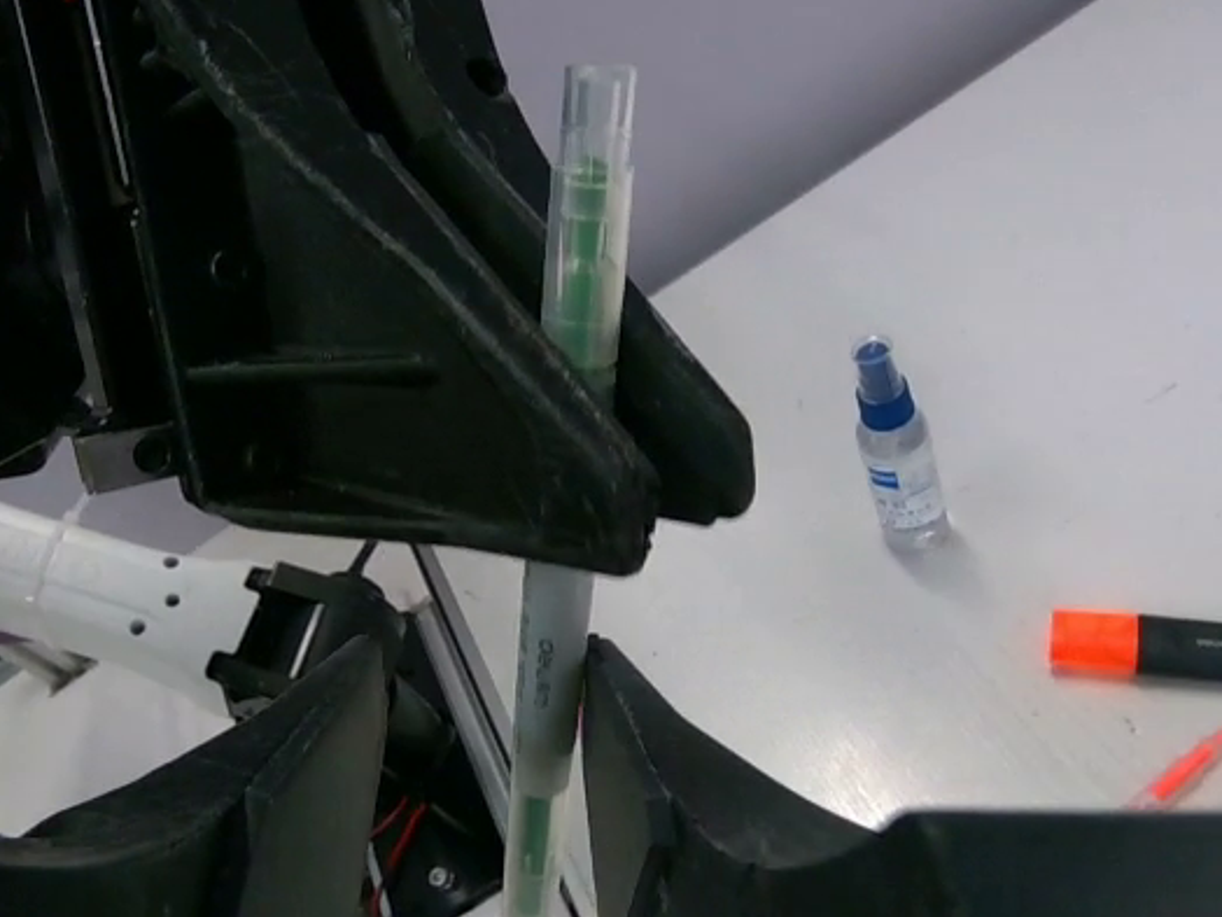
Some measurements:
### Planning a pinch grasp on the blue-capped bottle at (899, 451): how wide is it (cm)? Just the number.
3.1

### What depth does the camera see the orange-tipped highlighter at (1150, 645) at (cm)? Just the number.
37.1

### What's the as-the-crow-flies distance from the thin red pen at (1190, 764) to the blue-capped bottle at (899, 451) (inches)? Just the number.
6.5

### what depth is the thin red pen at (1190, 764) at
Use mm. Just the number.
351

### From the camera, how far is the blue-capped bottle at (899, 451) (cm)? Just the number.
40.7

